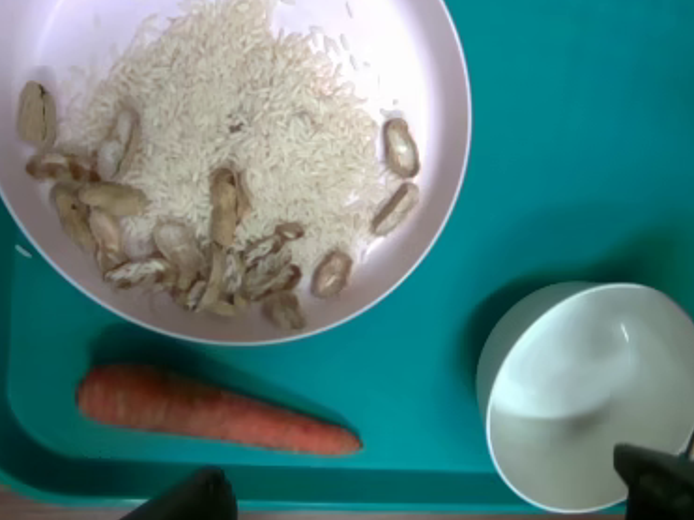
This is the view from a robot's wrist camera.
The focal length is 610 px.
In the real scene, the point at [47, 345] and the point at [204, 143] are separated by 0.111 meters, point to point.
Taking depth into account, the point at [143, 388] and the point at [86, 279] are 0.049 meters apart.
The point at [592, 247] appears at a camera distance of 0.308 meters.
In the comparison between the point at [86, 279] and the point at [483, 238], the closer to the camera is the point at [86, 279].
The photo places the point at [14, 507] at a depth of 0.292 meters.
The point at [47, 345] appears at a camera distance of 0.277 meters.
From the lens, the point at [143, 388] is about 0.262 meters away.
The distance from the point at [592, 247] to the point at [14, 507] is 0.304 meters.
